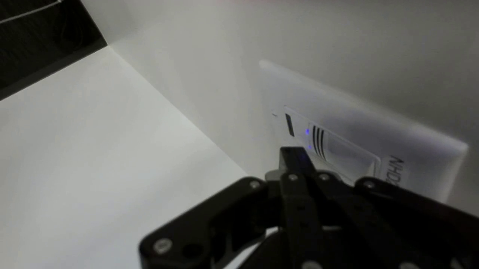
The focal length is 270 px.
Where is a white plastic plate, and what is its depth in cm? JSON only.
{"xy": [359, 112], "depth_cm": 12.5}
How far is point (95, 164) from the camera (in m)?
0.446
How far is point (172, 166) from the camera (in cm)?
40.9
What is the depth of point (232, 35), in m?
0.187
